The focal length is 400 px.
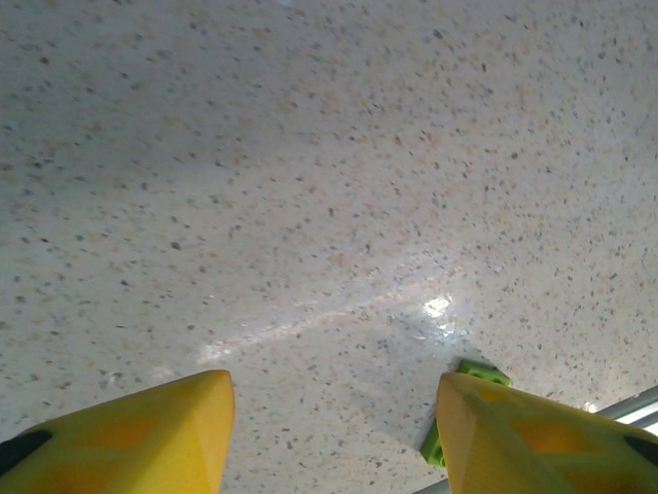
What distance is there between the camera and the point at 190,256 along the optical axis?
18.2 cm

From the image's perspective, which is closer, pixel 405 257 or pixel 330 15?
pixel 330 15

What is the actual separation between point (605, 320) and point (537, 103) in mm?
149

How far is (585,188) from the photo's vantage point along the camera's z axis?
0.229 meters

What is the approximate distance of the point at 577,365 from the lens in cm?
25.8

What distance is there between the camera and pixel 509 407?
0.071 meters

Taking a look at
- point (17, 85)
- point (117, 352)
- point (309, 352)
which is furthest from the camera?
point (309, 352)

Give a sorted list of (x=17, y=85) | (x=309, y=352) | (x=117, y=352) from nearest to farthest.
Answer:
1. (x=17, y=85)
2. (x=117, y=352)
3. (x=309, y=352)

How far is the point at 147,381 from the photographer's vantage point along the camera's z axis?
190 millimetres

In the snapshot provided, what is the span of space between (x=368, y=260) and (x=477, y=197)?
0.068 meters

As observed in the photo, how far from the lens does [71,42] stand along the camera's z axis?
0.499 feet

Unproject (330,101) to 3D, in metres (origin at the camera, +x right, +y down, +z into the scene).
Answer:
(0.001, -0.066, 0.182)

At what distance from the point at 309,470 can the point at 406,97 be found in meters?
0.206

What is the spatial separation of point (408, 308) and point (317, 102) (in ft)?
0.379

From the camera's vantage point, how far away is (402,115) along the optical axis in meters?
0.192

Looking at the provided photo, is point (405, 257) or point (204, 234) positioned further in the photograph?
point (405, 257)

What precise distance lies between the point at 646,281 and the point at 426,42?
0.212m

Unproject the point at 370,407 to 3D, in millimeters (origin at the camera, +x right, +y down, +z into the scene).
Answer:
(23, 90, 225)

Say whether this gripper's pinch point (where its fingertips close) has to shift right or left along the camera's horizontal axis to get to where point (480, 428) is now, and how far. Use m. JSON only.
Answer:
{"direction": "right", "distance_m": 0.025}

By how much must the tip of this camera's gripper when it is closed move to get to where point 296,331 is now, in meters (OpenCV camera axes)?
(-0.018, 0.009, 0.110)

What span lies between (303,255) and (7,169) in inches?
4.96

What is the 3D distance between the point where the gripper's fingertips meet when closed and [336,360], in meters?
0.123

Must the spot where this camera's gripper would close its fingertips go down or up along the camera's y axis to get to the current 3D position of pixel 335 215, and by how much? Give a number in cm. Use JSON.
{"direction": "up", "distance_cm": 4.9}

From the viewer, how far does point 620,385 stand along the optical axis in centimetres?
27.3

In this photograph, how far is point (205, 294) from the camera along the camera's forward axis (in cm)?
18.7

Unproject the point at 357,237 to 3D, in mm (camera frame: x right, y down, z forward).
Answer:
(14, -5, 200)

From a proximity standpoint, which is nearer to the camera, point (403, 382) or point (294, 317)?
point (294, 317)
